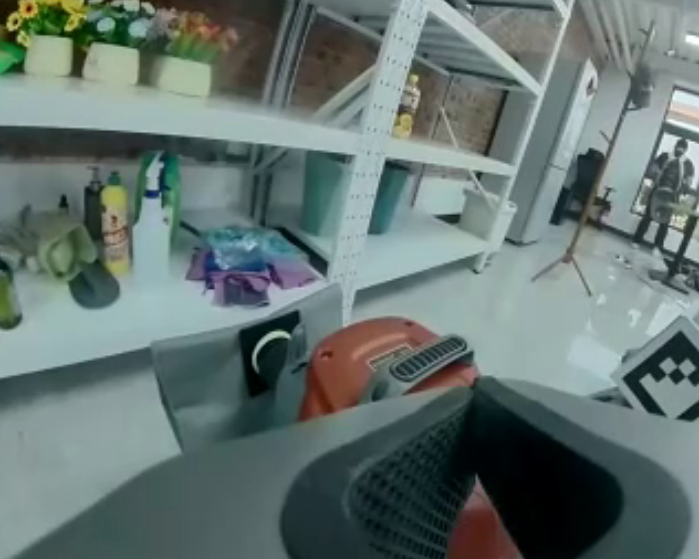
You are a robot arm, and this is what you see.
the point at (647, 301) distance from lens - 1.76 meters.
the point at (171, 361) range from camera - 0.39 meters.
the point at (337, 173) camera depth - 1.16 meters.
closer: the point at (682, 9) or the point at (248, 51) - The point at (248, 51).
farther of the point at (456, 310) and the point at (430, 184) - The point at (430, 184).
distance the point at (647, 301) to the point at (337, 173) - 2.27 meters.
